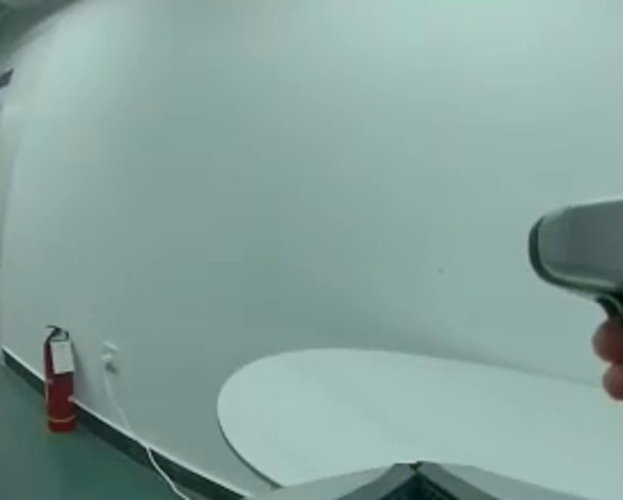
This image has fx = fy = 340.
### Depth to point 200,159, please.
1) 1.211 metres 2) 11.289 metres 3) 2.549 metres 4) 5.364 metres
1

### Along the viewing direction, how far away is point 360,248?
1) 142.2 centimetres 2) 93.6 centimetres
2

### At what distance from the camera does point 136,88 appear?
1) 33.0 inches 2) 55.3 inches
2

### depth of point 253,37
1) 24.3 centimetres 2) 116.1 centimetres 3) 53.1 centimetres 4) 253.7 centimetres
2

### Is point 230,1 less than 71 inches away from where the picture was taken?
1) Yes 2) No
1

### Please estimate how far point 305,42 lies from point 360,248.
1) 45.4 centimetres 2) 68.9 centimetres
2

